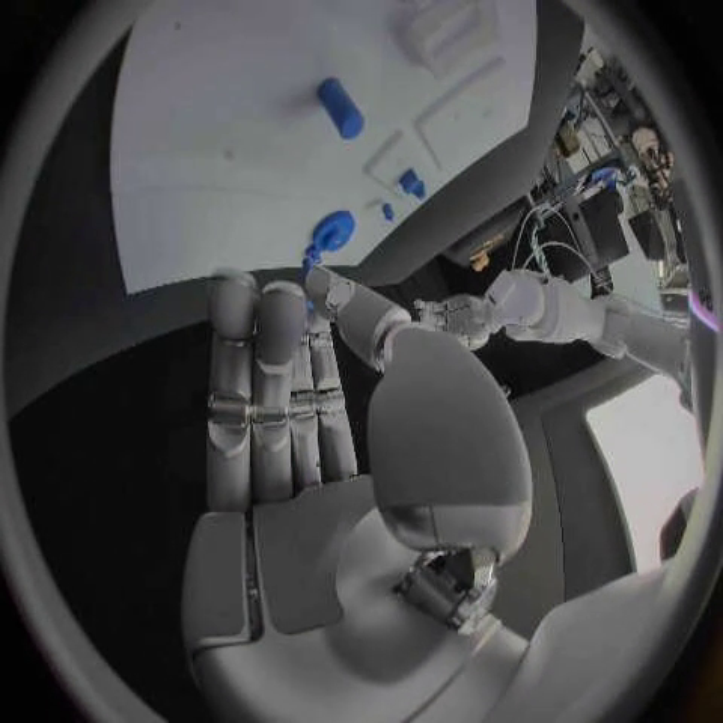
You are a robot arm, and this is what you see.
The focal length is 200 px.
* **distance from camera to the gear at (333, 229) (mm):** 244
* **pixel (235, 214) distance to camera (mm):** 148
* **more remote of pixel (434, 170) and pixel (199, 228):** pixel (434, 170)
* **distance camera to pixel (241, 217) (mm):** 156
* **pixel (321, 217) camera distance (mm):** 225
* **pixel (342, 146) depth estimate (mm):** 144
* **pixel (338, 167) z-depth (mm):** 165
